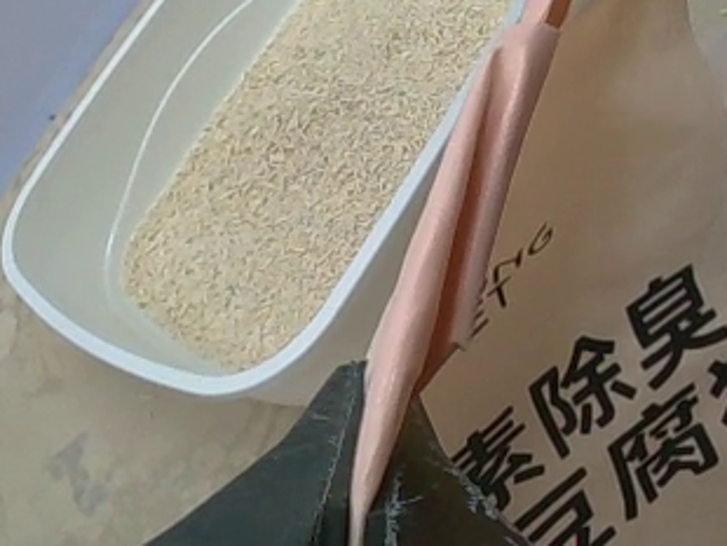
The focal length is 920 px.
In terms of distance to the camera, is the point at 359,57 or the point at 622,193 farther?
the point at 359,57

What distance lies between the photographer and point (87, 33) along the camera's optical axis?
78.8 cm

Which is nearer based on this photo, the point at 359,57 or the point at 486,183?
the point at 486,183

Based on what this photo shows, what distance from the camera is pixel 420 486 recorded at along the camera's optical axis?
3.77 inches

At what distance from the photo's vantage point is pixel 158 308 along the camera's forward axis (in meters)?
0.554

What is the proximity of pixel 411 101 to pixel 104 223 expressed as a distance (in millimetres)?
210

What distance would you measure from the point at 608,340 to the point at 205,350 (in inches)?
14.09

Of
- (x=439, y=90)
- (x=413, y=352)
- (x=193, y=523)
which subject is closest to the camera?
(x=193, y=523)

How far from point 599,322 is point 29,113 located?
0.680 metres

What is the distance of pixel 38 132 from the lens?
0.775 meters

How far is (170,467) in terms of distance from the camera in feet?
1.621

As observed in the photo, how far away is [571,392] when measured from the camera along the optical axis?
18.2 cm

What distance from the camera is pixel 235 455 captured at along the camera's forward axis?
474mm

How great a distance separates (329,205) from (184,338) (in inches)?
4.45

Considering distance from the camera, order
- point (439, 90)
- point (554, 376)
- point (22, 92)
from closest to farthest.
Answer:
point (554, 376) < point (439, 90) < point (22, 92)

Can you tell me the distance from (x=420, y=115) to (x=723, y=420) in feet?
1.112

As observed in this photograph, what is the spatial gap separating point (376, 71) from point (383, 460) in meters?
0.471

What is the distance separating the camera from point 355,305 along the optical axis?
384mm

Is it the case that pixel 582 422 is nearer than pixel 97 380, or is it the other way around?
pixel 582 422

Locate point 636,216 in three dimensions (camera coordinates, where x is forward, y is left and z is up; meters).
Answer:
(0.184, -0.056, 0.012)

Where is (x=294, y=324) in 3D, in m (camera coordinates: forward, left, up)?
(0.490, 0.036, -0.027)

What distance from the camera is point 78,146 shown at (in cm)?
56.5

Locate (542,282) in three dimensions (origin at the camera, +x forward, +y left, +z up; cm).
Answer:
(17.3, -3.4, -0.2)
